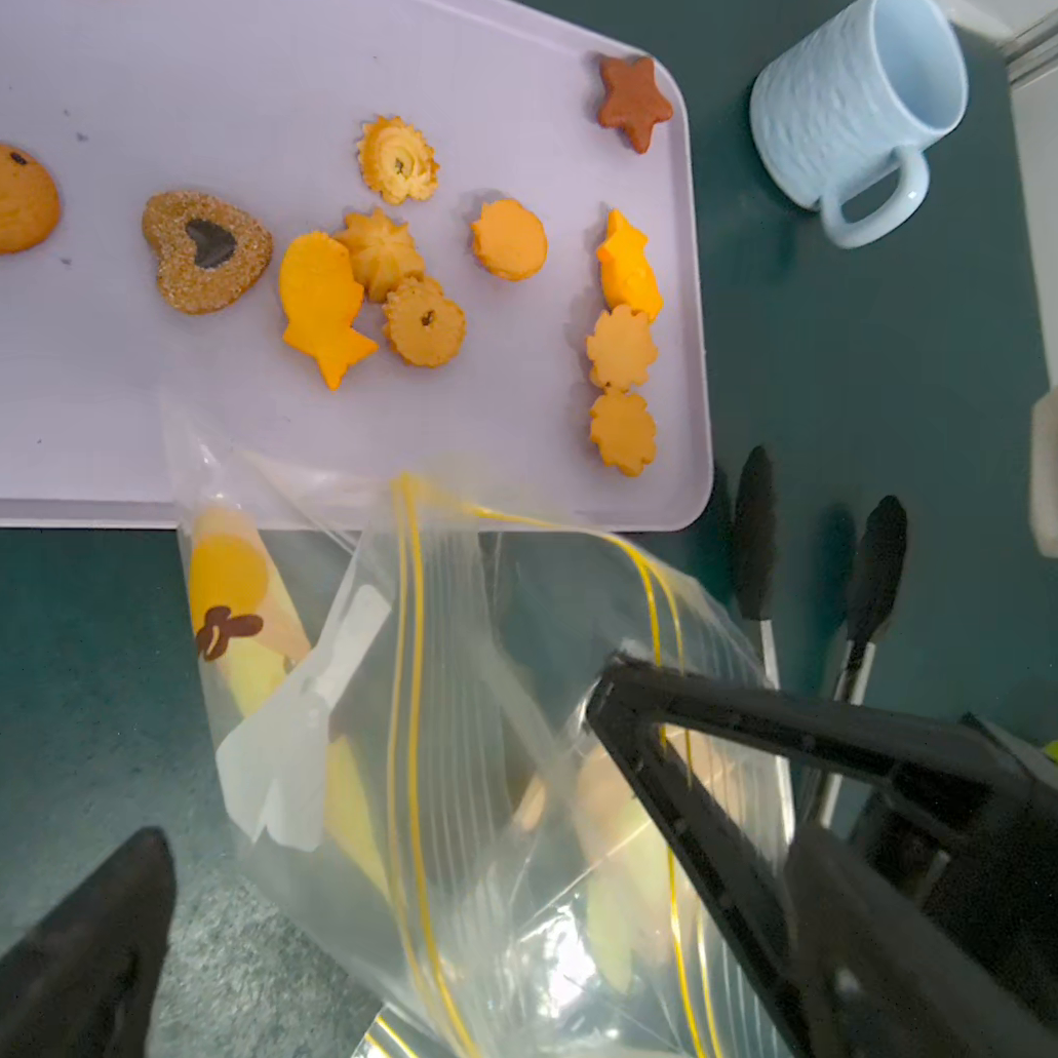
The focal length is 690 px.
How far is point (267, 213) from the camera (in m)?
0.310
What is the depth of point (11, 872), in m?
0.241
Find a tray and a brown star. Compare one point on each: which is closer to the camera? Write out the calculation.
Tray: at (203, 69), depth: about 30.7 cm
Brown star: at (634, 104), depth: about 39.5 cm
Depths: 30.7 < 39.5
Answer: tray
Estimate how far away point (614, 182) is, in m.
0.400
